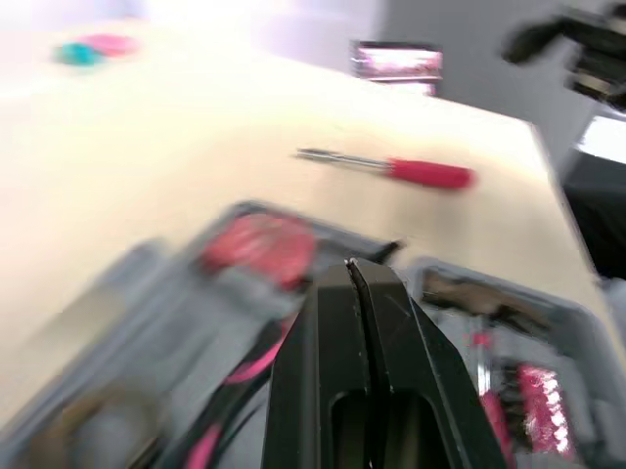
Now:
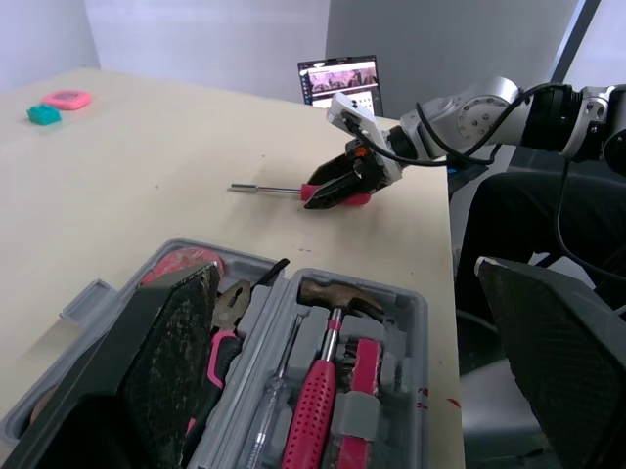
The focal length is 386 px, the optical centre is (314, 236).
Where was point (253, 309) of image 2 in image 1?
hidden
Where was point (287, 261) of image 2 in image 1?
[395, 246]
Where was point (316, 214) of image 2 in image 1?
[407, 192]
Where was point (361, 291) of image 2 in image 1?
[508, 297]
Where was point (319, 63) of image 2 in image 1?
[375, 45]
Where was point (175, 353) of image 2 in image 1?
on the gripper
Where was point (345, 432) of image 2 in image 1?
out of view
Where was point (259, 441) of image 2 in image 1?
out of view
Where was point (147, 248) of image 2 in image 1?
[204, 211]
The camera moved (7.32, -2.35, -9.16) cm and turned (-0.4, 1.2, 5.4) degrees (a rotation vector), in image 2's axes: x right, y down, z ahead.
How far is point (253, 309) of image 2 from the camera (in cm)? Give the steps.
In image 1: hidden, so can't triangulate
Depth by eye: about 30.3 cm
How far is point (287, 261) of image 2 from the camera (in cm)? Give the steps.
In image 1: (395, 246)
Lens distortion: small
Corrected for the turn = (395, 246) rotated by (0.4, -1.2, -5.4) degrees = (387, 236)
Parallax in x = 387 - 287 = 100 px
Pixels from centre = 387 - 314 = 73 px
Depth = (focal length * move right - pixels from centre * move ahead) / parallax = (386 * 7.32 - 73 * (-9.16)) / 100 = (2825.52 - (-668.68)) / 100 = 3494.2 / 100 = 34.9 cm
